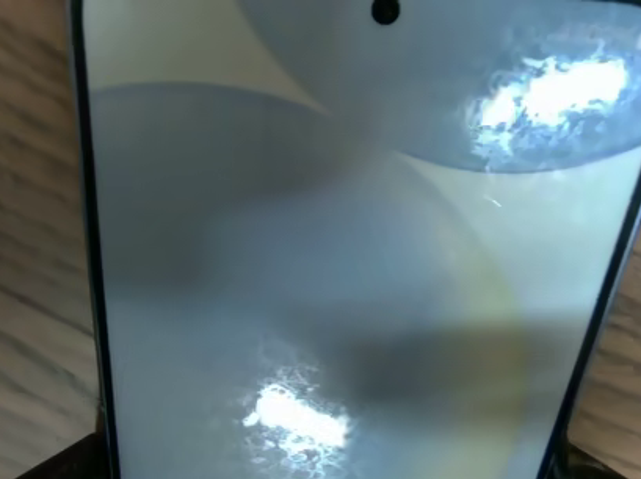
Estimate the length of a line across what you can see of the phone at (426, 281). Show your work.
True size: about 8.1 cm
Edge pixels: (93, 281), (616, 281)
Size in pixels = 616 - 93 = 523 px
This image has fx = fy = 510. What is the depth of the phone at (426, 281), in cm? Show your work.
Depth = focal length * true size / size in pixels = 510 * 8.1 / 523 = 7.9 cm
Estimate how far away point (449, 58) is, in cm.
6.5
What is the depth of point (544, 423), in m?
0.087
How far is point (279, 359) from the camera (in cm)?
8.2
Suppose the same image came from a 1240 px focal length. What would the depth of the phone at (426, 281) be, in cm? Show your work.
Depth = focal length * true size / size in pixels = 1240 * 8.1 / 523 = 19.2 cm
